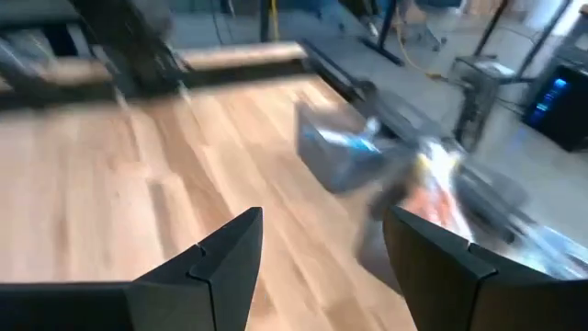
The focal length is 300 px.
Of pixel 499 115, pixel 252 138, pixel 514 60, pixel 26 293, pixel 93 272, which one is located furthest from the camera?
pixel 514 60

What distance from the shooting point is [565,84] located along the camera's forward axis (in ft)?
7.71

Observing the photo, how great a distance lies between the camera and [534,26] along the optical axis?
11.747 ft

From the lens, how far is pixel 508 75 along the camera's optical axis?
115.33 inches

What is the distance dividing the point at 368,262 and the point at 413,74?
3046 millimetres

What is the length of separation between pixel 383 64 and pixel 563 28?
157.1 cm

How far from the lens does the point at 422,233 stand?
3.17 inches

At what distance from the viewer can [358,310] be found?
31.4 centimetres

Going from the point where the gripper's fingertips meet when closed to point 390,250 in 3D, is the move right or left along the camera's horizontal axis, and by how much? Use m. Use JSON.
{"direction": "right", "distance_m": 0.020}

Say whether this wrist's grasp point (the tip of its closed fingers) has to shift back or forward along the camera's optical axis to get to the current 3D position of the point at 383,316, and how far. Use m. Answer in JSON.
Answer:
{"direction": "forward", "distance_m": 0.203}

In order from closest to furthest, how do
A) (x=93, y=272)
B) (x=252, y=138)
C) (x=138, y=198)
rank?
(x=93, y=272)
(x=138, y=198)
(x=252, y=138)

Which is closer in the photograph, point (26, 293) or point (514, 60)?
point (26, 293)

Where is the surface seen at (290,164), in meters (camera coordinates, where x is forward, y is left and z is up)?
(0.471, 0.014, 0.003)

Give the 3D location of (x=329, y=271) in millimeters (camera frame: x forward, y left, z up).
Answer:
(343, -34, -121)

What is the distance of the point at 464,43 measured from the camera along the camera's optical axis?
395.5 cm

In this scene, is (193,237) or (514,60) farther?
(514,60)

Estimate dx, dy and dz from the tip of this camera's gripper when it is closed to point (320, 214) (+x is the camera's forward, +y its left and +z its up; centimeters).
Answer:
(29.5, -1.7, -4.7)

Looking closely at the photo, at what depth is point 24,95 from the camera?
48.7cm

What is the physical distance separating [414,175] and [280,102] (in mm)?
318

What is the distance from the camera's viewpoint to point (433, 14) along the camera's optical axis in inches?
155.49

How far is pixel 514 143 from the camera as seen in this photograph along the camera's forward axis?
2.30 metres

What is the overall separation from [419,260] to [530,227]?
0.33 m

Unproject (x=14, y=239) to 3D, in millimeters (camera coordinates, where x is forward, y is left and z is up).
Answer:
(322, 311, -80)

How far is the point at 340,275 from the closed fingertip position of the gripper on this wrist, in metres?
0.26

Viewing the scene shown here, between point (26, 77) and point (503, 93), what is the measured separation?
3.51 meters

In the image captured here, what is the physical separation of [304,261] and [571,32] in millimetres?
3348

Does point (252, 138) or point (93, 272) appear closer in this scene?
point (93, 272)
